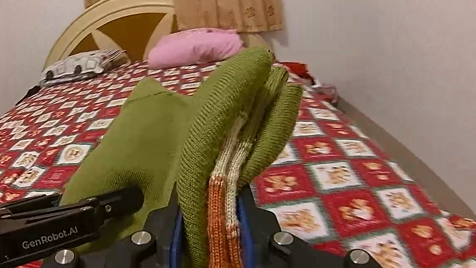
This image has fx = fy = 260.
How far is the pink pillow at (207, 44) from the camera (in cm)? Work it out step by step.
Physical span ≈ 52.6 cm
Endpoints: (149, 53), (241, 39)
Apparent span = √((241 - 149)² + (53 - 39)²) = 93 px
Distance from the camera = focal length · physical span / apparent span = 260 · 52.6 / 93 = 147.1 cm
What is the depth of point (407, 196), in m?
0.316
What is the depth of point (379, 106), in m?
1.452
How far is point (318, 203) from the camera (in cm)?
33.8
